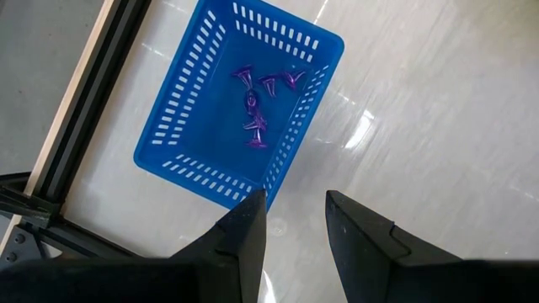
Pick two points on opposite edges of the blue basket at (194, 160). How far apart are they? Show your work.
True size ≈ 11.2 cm
Edge pixels: (168, 69), (306, 132)
Size in the image = sqrt((306 - 168)^2 + (132 - 69)^2) = 152 px
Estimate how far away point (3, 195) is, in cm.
24.8
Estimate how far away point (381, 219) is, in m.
0.08
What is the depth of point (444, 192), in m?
0.26
